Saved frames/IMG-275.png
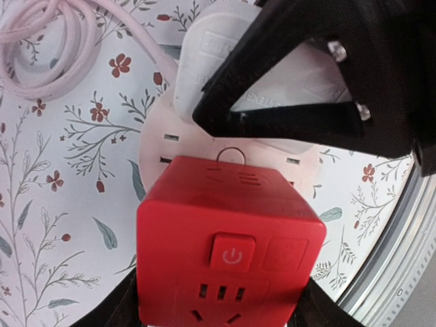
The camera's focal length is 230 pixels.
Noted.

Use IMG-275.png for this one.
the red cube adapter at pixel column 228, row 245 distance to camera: 6.1 cm
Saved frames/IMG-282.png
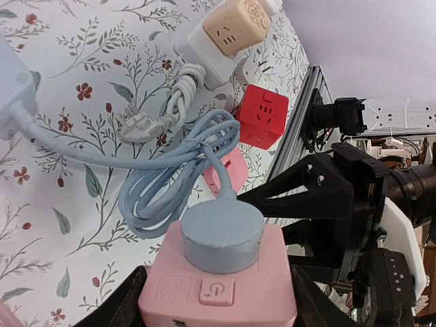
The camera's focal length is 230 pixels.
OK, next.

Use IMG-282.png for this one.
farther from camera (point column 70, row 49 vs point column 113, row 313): point column 70, row 49
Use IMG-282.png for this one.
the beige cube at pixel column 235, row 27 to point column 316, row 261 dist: 24.7 cm
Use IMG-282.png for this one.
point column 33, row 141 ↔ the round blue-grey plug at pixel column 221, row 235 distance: 17.2 cm
